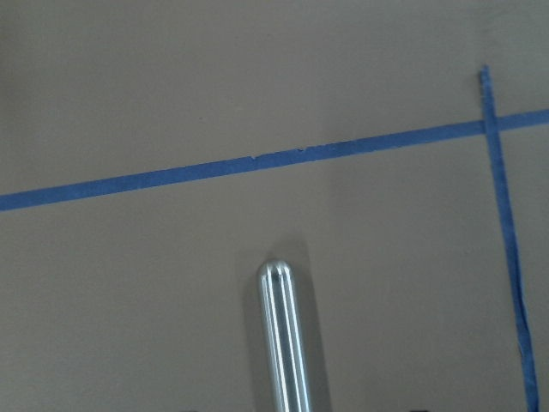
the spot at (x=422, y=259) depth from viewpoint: 27.3 centimeters
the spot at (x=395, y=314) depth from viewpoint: 27.1 centimeters
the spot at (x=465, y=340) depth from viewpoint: 27.6 centimeters
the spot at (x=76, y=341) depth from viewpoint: 25.0 centimeters
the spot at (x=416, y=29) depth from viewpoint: 27.2 centimeters
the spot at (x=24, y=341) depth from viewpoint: 24.7 centimeters
